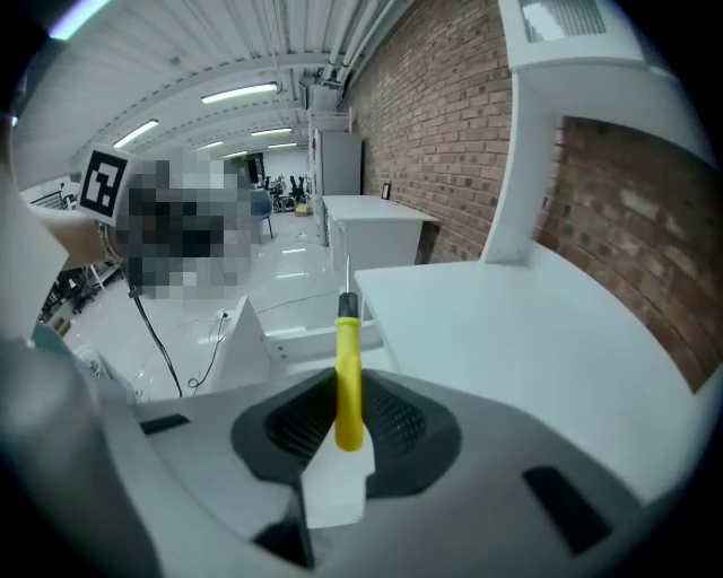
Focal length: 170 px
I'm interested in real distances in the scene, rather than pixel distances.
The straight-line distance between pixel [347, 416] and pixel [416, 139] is 146.6 cm.
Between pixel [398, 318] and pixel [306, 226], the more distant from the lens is pixel [306, 226].
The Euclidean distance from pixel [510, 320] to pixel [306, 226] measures 349.3 cm.
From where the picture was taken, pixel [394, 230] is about 91.5 cm away.
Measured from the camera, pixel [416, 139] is 92.4 cm away.
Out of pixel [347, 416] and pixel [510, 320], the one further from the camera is pixel [510, 320].
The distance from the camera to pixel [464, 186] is 69.3 cm.
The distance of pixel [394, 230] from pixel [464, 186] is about 43.8 cm.
